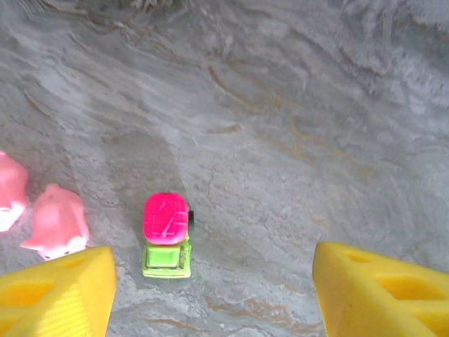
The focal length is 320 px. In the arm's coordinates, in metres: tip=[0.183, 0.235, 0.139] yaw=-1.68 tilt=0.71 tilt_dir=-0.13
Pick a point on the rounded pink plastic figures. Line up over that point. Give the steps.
Rounded pink plastic figures: pixel (57, 221)
Spot straight below the gripper: (211, 243)
Offset right in the picture ≈ -0.090 m
Offset up in the picture ≈ 0.015 m
Picture right, in the arm's axes = (cos(yaw), sin(yaw)) = (cos(-1.68), sin(-1.68)) = (-0.109, -0.994)
Picture up, in the arm's axes = (-sin(yaw), cos(yaw)) = (0.994, -0.109)
Move = offset right × picture right + offset up × picture up = -0.090 × (-0.109, -0.994) + 0.015 × (0.994, -0.109) = (0.025, 0.088) m
Goal = tip + move = (0.183, 0.235) + (0.025, 0.088) = (0.208, 0.323) m
Distance to move = √(0.025² + 0.088²) = 0.091 m
Lined up already (within 0.02 m)? 0.091 ≥ 0.02, so no
